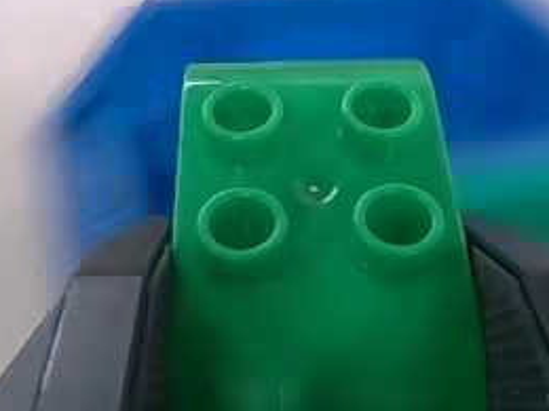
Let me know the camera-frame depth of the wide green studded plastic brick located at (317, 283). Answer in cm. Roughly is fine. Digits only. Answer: 8
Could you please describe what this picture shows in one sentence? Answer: A close-up view shows a green plastic toy brick with four hollow round studs between dark gripper parts, with blurry blue and green shapes and a pale surface behind it.
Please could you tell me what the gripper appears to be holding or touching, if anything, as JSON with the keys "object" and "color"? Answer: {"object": "studded plastic toy brick", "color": "green"}
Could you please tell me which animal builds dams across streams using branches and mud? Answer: The beaver
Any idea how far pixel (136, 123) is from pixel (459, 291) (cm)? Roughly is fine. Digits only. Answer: 21
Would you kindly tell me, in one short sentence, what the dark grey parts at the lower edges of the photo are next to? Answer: They are on either side of the green plastic brick.
